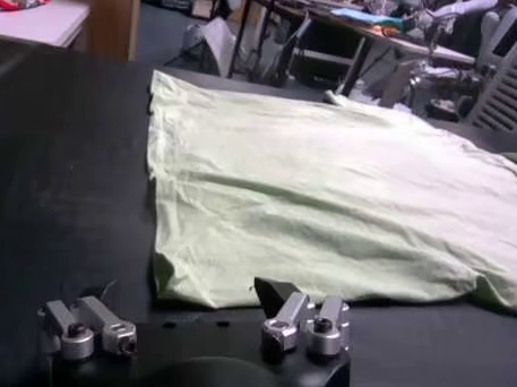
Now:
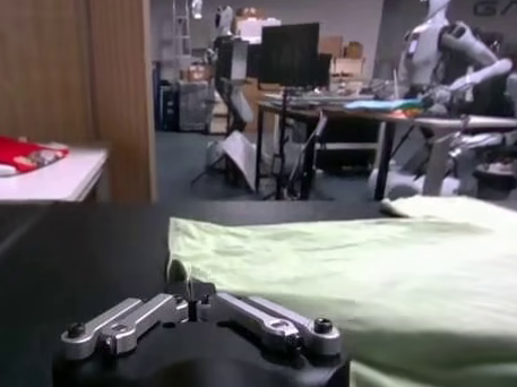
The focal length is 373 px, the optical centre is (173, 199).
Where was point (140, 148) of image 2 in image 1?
[123, 11]
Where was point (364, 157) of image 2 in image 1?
[337, 73]
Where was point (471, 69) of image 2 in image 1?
out of view
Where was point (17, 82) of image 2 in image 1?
out of view
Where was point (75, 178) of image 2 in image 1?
[58, 26]
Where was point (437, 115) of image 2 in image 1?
[410, 39]
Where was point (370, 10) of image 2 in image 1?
out of view
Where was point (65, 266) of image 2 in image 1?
[56, 96]
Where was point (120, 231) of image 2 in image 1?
[103, 78]
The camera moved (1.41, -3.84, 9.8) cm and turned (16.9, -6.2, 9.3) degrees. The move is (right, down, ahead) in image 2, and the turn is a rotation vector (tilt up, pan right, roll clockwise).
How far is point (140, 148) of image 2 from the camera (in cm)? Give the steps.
Same point in image 1: (123, 11)
Lens distortion: small
With the camera's turn undone = (123, 11) rotated by (-16.9, 6.2, -9.3) degrees = (148, 141)
Parallax in x = 148 - 140 = 8 px, too small to triangulate
Depth ~ 104.2 cm
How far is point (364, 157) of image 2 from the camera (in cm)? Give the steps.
Same point in image 1: (337, 73)
Lens distortion: small
With the camera's turn undone = (337, 73) rotated by (-16.9, 6.2, -9.3) degrees = (361, 157)
Parallax in x = 361 - 364 = -3 px, too small to triangulate
Depth ~ 385.7 cm
